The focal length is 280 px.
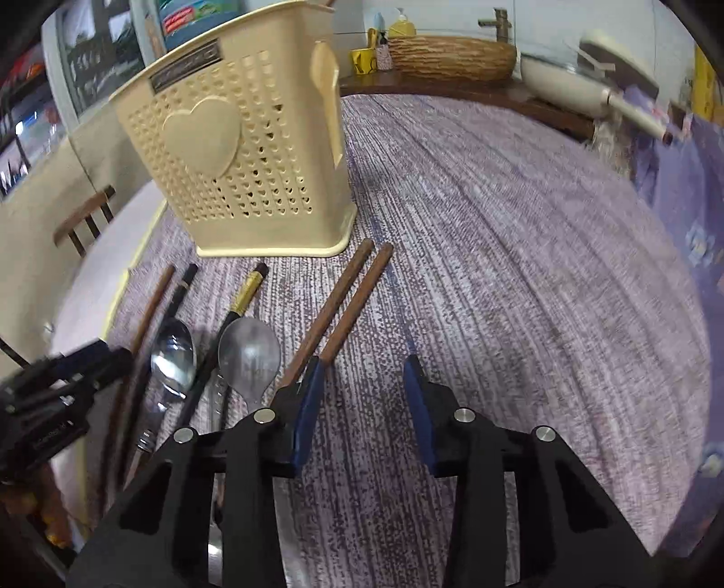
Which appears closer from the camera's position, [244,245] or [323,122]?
[323,122]

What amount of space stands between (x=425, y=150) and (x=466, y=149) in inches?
1.95

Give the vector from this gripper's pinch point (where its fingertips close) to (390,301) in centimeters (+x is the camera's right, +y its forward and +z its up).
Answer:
(1.5, 2.8, 3.1)

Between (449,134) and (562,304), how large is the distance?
10.53 inches

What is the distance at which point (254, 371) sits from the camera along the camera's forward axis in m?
0.136

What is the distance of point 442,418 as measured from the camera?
0.249 feet

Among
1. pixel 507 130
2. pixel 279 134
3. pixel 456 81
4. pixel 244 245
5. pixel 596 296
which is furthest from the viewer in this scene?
pixel 456 81

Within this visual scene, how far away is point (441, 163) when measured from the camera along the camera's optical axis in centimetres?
25.2

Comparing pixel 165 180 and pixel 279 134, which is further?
pixel 165 180

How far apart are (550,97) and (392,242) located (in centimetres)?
65.5

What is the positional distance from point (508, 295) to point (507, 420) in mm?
75

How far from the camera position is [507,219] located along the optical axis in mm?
192

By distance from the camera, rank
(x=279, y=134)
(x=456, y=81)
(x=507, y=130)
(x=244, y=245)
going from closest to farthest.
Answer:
(x=279, y=134) → (x=244, y=245) → (x=507, y=130) → (x=456, y=81)

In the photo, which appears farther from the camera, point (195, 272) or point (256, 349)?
point (195, 272)

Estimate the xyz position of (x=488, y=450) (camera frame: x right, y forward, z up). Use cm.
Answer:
(3.3, 5.9, -4.1)

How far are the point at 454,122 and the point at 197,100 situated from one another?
0.354 metres

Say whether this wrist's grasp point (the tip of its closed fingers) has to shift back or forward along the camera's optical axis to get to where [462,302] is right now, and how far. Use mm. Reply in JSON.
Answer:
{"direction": "forward", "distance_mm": 22}

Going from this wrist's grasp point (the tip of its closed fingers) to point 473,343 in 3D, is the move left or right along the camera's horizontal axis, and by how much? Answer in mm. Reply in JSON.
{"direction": "right", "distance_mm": 56}

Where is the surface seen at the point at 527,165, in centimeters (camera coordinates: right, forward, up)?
(18.3, 24.6, 14.1)

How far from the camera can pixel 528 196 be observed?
209mm

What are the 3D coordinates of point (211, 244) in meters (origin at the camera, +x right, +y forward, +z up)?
(-0.121, 0.197, 0.038)

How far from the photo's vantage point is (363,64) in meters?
0.758

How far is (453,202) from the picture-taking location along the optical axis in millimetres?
209

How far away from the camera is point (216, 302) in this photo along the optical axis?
172mm

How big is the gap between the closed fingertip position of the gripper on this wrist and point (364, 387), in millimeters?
9

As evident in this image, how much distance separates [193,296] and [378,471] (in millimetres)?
169

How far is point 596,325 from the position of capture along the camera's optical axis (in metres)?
0.126
